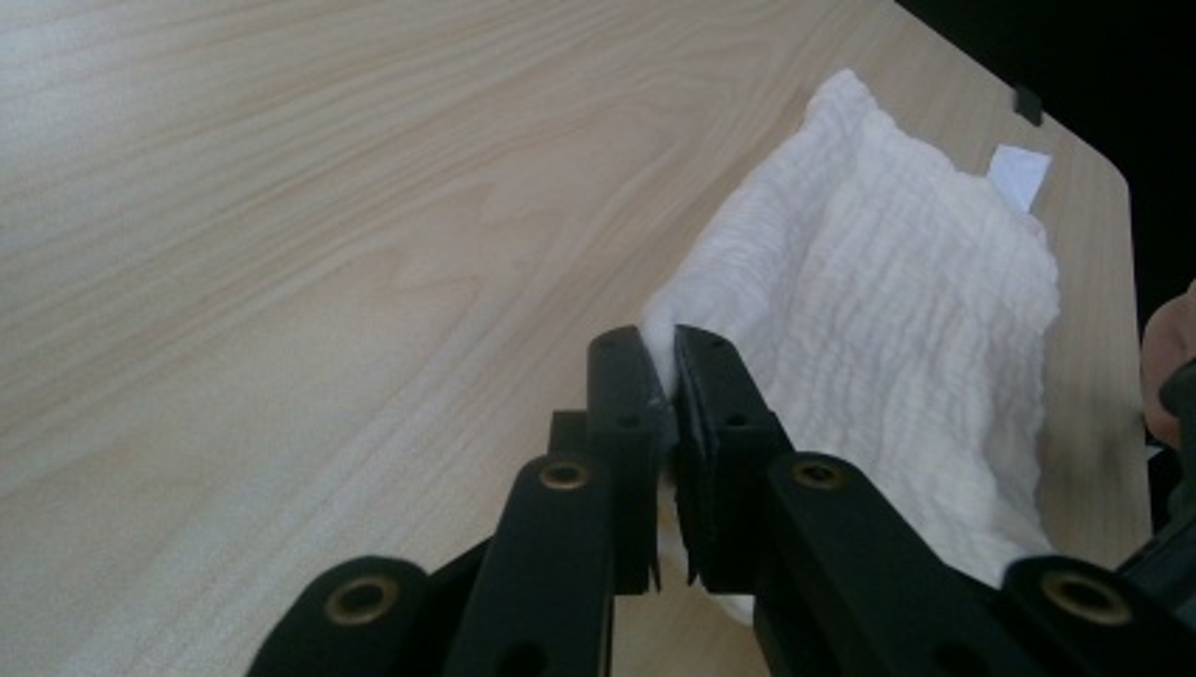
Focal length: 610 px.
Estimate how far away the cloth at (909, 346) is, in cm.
21.6
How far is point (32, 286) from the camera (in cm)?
12.9
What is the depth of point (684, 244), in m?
0.213
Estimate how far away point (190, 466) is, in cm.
12.2
